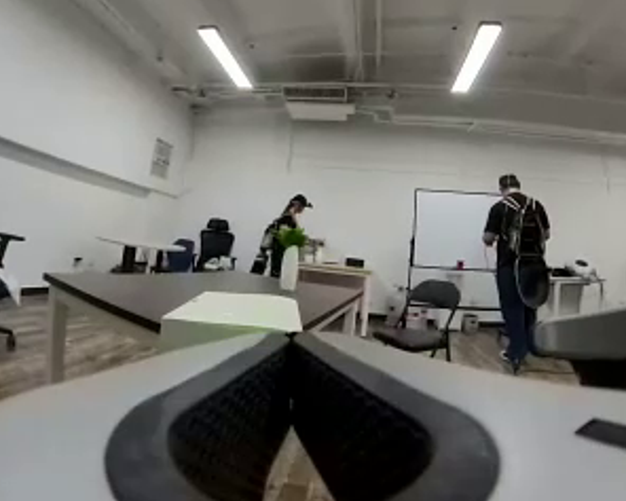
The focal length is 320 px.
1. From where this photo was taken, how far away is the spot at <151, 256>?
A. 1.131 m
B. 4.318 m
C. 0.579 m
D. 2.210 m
B
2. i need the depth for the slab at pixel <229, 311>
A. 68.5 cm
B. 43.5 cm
A
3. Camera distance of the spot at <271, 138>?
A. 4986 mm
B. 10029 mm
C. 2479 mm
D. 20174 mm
A
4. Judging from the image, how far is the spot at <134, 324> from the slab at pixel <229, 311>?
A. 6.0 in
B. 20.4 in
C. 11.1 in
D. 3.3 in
C
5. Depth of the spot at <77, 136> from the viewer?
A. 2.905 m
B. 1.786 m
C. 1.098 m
A
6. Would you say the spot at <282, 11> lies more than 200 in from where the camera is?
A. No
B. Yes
A
